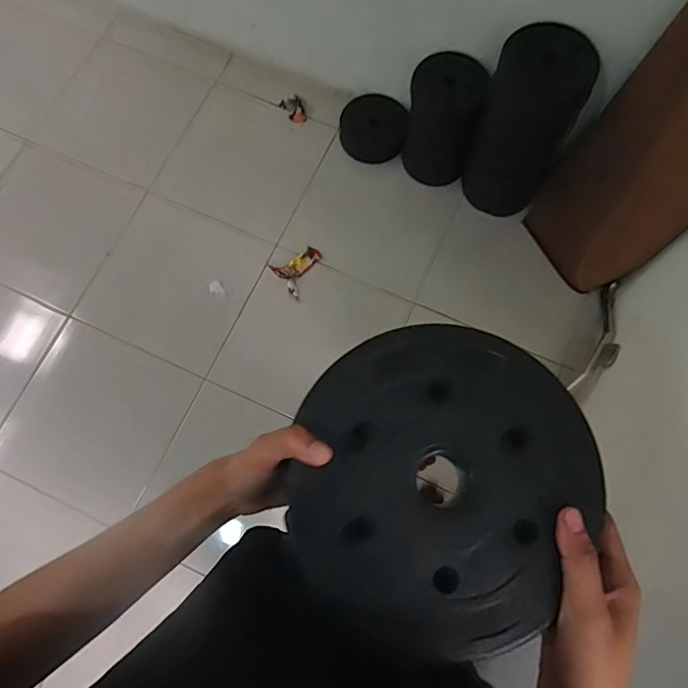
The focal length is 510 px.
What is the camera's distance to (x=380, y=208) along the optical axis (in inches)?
54.51

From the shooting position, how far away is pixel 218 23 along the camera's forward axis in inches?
57.75

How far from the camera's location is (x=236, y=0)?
142.3 cm

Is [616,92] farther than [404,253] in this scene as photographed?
No

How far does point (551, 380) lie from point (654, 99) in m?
0.949

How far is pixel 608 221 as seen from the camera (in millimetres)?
1168

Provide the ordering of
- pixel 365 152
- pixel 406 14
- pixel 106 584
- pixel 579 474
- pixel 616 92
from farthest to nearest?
pixel 365 152, pixel 406 14, pixel 616 92, pixel 106 584, pixel 579 474

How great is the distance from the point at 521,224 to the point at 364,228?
1.360 feet

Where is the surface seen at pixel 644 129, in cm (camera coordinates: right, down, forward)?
(59.7, -42.7, 101.8)

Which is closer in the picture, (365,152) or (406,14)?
(406,14)

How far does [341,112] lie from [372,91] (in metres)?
0.101

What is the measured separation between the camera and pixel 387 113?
1.383 m

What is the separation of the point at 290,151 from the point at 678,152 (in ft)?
3.137

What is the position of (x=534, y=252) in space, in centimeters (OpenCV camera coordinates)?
(49.9, -24.0, 134.5)

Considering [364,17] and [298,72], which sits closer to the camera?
[364,17]

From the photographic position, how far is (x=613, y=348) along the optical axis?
1166mm

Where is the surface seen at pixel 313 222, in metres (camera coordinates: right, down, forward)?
(-0.082, -0.333, 1.398)

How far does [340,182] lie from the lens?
56.48 inches

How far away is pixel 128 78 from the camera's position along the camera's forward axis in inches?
60.56

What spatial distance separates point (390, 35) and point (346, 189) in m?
0.392

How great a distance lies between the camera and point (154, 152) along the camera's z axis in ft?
4.892

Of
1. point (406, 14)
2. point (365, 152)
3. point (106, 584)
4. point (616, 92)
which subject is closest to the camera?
point (106, 584)

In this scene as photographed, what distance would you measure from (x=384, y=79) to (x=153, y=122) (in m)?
0.687
